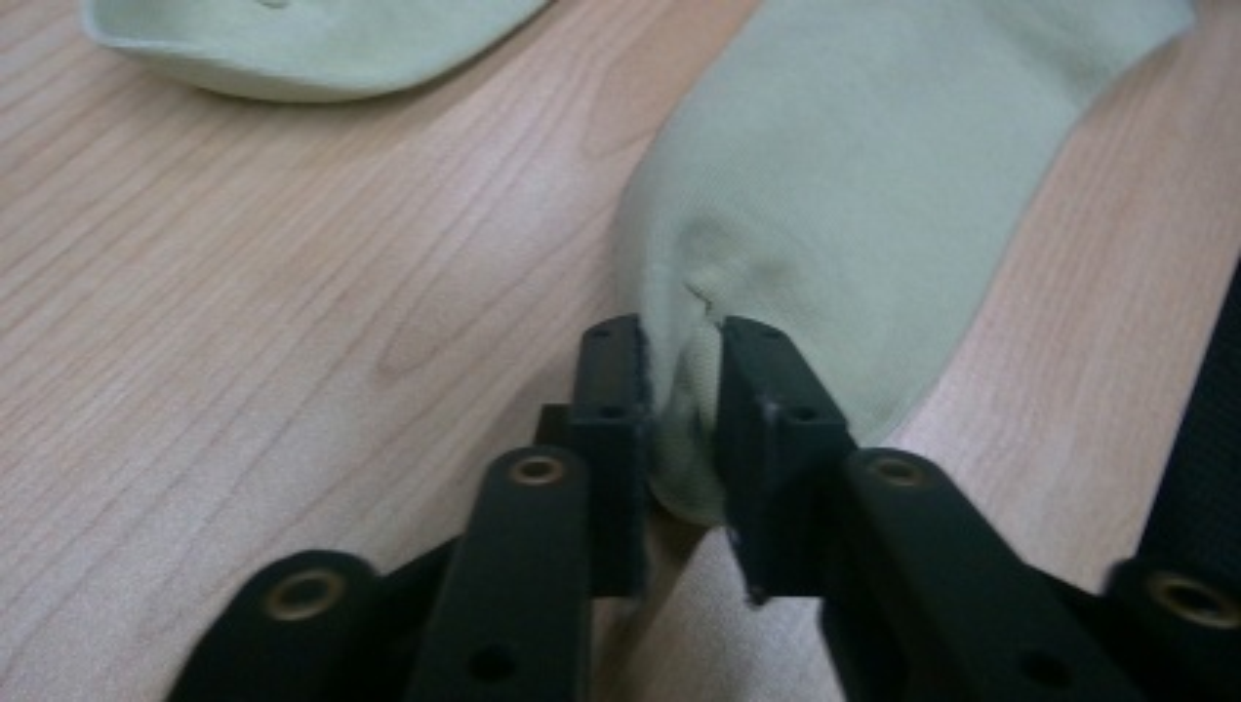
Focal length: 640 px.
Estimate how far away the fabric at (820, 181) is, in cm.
13.0
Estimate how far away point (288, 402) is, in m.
0.106
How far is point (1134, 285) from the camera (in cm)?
13.4
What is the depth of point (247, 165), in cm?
12.0
